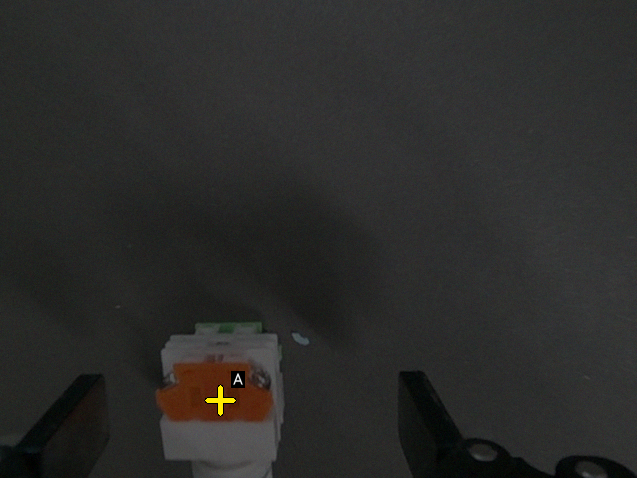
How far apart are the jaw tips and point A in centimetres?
approx 1.5 centimeters
